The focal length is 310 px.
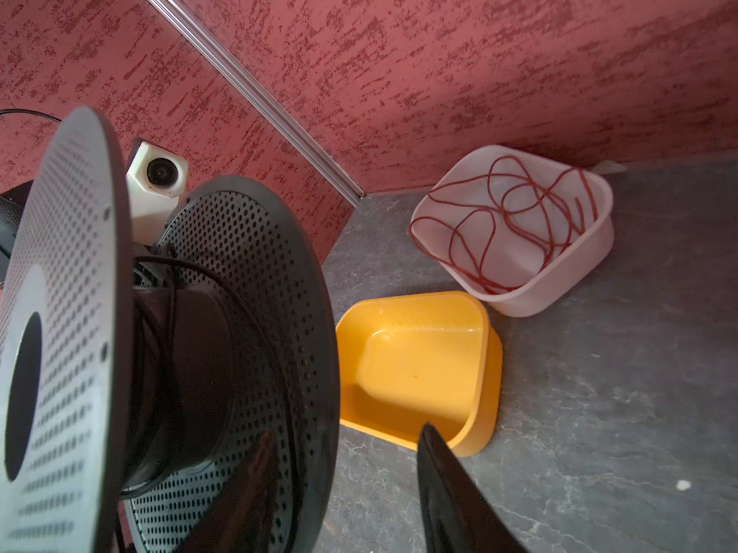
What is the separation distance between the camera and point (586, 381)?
1.006 feet

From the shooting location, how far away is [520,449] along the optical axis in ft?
1.021

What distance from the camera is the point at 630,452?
10.42 inches

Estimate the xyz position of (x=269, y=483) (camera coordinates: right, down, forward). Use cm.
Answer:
(-3.0, 5.8, 9.3)

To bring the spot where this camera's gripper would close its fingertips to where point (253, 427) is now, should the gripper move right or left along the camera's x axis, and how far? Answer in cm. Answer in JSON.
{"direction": "left", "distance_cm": 3.7}

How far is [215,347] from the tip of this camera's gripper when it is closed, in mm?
72

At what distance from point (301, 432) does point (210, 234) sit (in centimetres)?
10.7

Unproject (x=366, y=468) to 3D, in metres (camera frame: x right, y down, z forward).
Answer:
(-0.005, 0.230, 0.407)

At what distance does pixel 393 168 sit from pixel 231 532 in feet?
2.268

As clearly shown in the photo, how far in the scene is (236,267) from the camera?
0.143 meters

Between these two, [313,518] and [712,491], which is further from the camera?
[712,491]

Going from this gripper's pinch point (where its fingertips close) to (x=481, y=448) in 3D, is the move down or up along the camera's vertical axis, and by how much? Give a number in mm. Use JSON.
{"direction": "down", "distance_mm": 110}

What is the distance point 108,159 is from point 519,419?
36.7 cm

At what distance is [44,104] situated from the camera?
1.621 feet

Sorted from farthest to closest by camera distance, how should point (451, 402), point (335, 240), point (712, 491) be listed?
point (335, 240) > point (451, 402) > point (712, 491)

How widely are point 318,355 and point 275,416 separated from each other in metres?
0.030

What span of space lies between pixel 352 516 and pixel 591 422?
28.2cm

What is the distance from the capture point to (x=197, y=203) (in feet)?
0.561

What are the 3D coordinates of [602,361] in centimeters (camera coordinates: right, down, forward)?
(21.1, 7.3, 30.6)

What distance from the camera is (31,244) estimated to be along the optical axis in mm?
125

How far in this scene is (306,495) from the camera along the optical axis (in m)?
0.104

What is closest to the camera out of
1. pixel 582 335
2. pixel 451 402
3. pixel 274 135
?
pixel 582 335

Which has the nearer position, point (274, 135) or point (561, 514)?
point (561, 514)

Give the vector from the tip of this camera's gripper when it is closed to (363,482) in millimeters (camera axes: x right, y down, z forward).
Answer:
(1, 196, 305)

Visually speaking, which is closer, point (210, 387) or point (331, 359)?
point (331, 359)

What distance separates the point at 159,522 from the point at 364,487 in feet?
0.987

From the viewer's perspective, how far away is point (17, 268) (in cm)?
14.0
